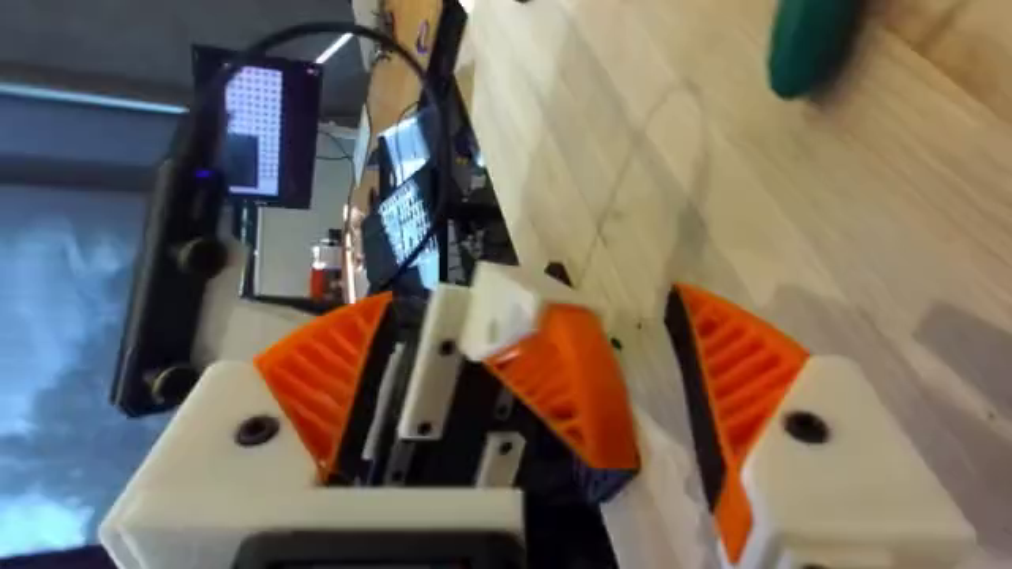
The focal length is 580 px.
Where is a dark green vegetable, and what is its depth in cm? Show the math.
Location: (815, 38)
Opposite edges: (769, 49), (851, 49)
Apparent size = 851 - 769 = 82 px
Real size ~ 4.0 cm
Distance = focal length * real size / apparent size = 580 * 4.0 / 82 = 28.3 cm
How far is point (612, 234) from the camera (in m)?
0.458
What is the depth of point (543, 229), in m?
0.569
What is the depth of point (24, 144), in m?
2.732
